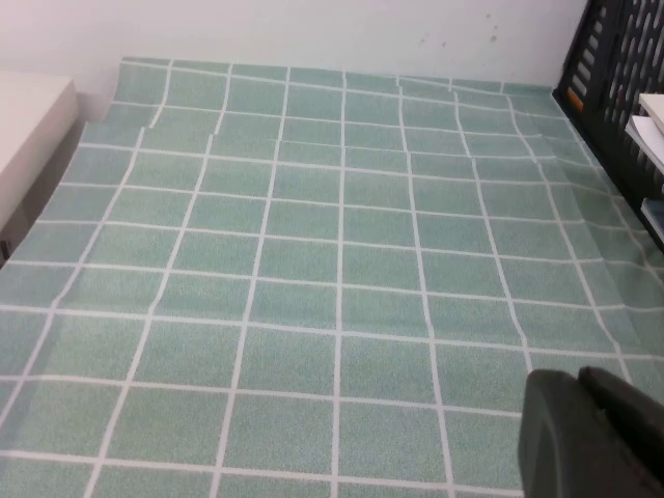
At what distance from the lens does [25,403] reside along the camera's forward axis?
0.965 ft

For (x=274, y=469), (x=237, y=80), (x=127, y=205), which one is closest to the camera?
(x=274, y=469)

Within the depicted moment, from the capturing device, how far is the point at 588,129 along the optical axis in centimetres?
54.8

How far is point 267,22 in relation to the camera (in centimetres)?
57.7

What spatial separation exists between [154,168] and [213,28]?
18.7 cm

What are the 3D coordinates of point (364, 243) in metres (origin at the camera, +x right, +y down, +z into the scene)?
(0.020, -0.008, 0.412)

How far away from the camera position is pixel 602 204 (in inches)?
18.50

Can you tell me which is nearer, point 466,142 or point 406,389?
point 406,389

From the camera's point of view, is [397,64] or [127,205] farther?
[397,64]

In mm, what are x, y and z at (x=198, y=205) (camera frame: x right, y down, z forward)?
(-92, -34, 429)

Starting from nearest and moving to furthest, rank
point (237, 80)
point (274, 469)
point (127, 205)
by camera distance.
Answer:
point (274, 469)
point (127, 205)
point (237, 80)

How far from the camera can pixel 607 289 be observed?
0.395 m

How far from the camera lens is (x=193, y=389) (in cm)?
30.8

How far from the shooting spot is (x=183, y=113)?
528 mm

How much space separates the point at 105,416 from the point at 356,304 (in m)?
0.146

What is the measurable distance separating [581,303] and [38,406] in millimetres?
301

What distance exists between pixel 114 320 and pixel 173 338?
3.5 centimetres

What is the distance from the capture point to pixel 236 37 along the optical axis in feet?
1.917

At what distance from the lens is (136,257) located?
0.381 m

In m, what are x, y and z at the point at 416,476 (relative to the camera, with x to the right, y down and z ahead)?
(0.036, 0.098, 0.281)

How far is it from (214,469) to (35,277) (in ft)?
0.541

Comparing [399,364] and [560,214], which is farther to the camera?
[560,214]

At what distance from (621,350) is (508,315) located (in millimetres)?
63
